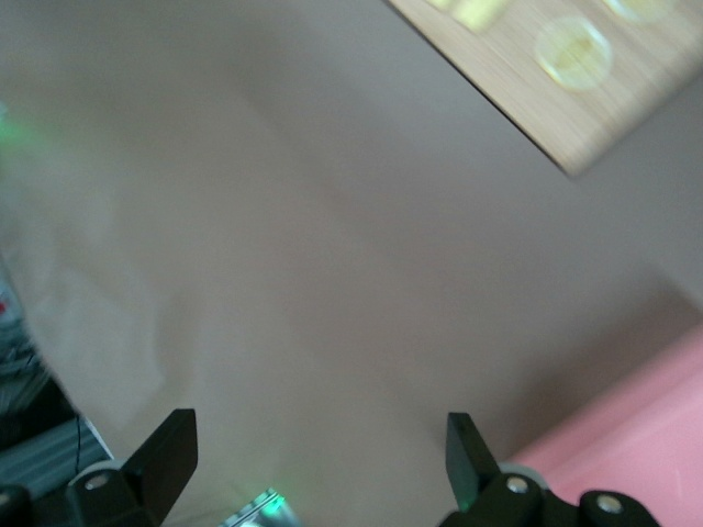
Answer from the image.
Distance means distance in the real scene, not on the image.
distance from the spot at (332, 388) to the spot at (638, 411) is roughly 37.2 centimeters
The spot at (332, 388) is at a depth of 60.2 centimeters.
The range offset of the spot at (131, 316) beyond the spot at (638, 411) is 25.8 centimeters.
